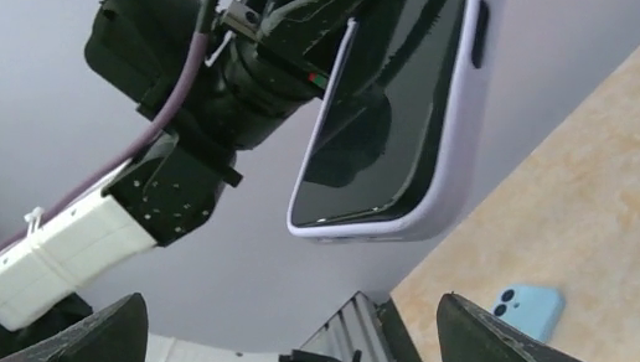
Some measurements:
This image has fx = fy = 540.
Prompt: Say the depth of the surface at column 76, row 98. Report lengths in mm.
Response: 678 millimeters.

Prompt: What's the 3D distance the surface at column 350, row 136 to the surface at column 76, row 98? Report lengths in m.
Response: 0.605 meters.

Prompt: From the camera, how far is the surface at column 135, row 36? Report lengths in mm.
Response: 309 millimeters.

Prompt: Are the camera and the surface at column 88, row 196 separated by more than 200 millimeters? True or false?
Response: True.

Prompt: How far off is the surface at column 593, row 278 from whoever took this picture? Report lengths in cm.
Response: 49.1 centimeters.

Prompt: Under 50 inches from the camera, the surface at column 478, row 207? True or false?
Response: True.

